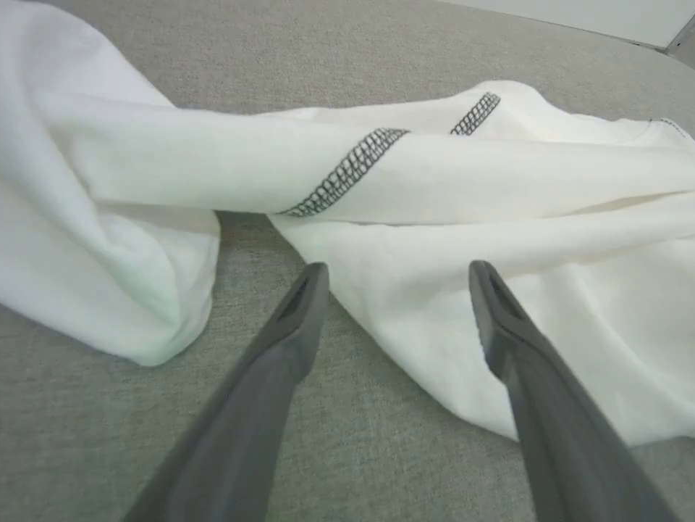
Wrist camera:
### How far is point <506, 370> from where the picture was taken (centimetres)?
7.7 cm

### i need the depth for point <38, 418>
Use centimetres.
10.5 cm

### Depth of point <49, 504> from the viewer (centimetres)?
9.8 cm

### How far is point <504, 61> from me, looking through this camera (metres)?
0.254 m

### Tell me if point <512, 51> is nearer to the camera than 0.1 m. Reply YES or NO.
NO

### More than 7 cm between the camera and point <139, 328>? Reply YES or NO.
YES

